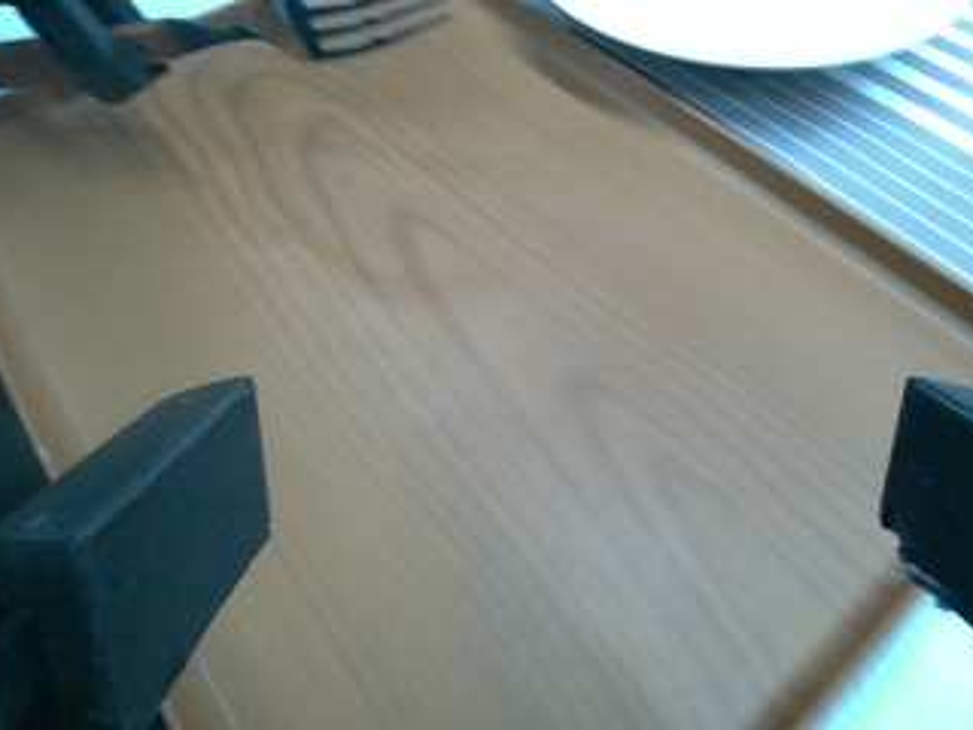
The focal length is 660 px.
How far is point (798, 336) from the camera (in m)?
0.223
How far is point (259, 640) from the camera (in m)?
0.175
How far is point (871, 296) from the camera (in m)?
0.231
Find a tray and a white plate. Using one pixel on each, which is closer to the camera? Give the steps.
Tray: pixel (579, 339), depth ≈ 22.4 cm
White plate: pixel (758, 34), depth ≈ 30.7 cm
Comparison: 22.4 < 30.7
Answer: tray
